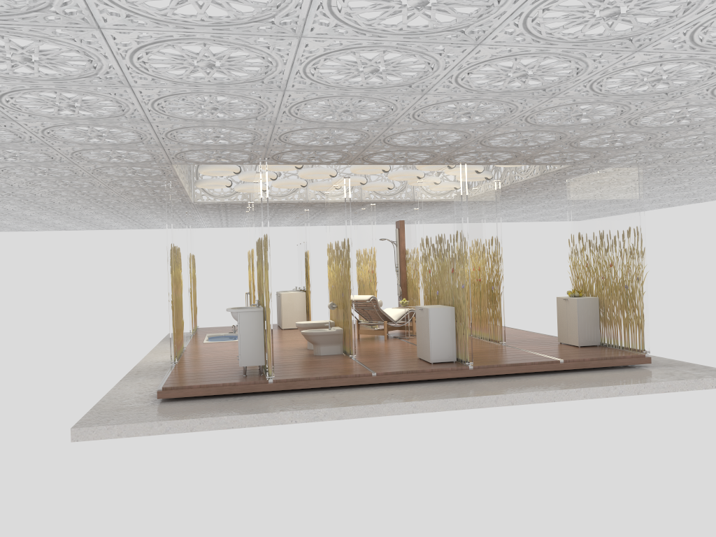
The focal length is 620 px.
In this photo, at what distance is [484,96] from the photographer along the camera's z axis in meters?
5.63

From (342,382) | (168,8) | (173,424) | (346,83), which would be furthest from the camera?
(342,382)

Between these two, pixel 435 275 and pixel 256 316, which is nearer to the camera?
pixel 256 316

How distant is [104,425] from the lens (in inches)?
237

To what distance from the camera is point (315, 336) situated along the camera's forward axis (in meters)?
9.20

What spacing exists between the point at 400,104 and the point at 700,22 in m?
2.55

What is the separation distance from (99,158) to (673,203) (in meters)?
15.0

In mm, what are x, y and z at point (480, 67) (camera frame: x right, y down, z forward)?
(942, -1552, 4788)

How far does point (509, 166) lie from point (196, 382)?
669 centimetres

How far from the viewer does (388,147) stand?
7.87m

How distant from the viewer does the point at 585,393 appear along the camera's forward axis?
23.1 feet

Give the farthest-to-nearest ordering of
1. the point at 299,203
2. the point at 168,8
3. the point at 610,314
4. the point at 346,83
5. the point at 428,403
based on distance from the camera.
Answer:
the point at 299,203, the point at 610,314, the point at 428,403, the point at 346,83, the point at 168,8

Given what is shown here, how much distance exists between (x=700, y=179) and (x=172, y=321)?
1015 centimetres

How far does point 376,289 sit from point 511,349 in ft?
13.7

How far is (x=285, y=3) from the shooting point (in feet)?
11.6

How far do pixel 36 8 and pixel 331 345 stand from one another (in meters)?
6.53

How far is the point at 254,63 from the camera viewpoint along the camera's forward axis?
4564 mm

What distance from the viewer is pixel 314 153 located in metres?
8.07

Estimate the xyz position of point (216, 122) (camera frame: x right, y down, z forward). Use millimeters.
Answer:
(-1422, -1471, 6227)

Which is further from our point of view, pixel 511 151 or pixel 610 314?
pixel 610 314

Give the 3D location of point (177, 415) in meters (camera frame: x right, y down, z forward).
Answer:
(-1.85, 1.50, 6.33)

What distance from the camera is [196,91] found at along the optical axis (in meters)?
5.18
